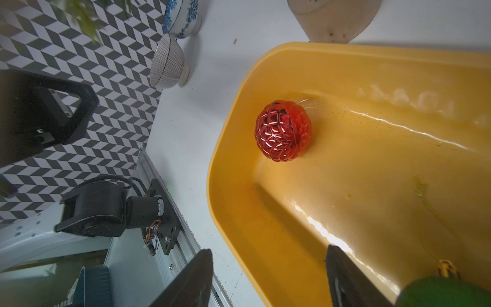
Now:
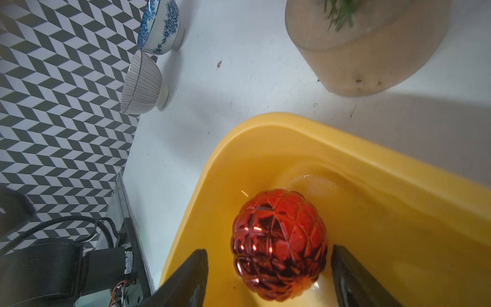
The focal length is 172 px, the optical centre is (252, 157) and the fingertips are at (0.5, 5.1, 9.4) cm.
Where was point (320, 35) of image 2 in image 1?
[306, 4]
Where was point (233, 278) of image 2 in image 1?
[251, 180]
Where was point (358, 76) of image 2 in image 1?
[330, 31]
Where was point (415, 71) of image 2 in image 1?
[367, 26]
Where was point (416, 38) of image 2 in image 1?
[360, 4]
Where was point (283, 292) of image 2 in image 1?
[286, 155]
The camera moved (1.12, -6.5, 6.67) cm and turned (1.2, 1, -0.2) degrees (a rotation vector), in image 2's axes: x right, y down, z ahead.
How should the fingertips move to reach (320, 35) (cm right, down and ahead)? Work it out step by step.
Match in image 1: (306, 4)
Lens distortion: small, but non-square pixels can throw off triangulation
Estimated depth ≈ 8.7 cm
Right of the camera ≈ 3.5 cm
Down from the camera ≈ -5.8 cm
Offset = (right, down, depth) − fingertips = (3.5, -5.8, 8.7) − (0.5, 5.1, 9.4) = (3.0, -10.9, -0.7) cm
Between the fingers? no
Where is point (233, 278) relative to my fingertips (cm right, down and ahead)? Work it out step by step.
Match in image 1: (251, 180)
Lens distortion: small
Without the rotation = (251, 180) rotated by (-1.2, -1, 0.2) degrees = (248, 184)
Parallax in y = 184 − 278 = -94 px
Pixels from centre = 184 − 157 = 27 px
Depth = (focal length × move down − pixels from centre × move ahead) / parallax = (172 × (-6.5) − 27 × 6.67) / (-94) = (-1118 − 180.09) / (-94) = -1298.09 / (-94) = 13.8 cm
Right of the camera ≈ -1.5 cm
Down from the camera ≈ 9.0 cm
Offset = (right, down, depth) − fingertips = (-1.5, 9.0, 13.8) − (0.5, 5.1, 9.4) = (-2.0, 3.9, 4.4) cm
Between the fingers? no
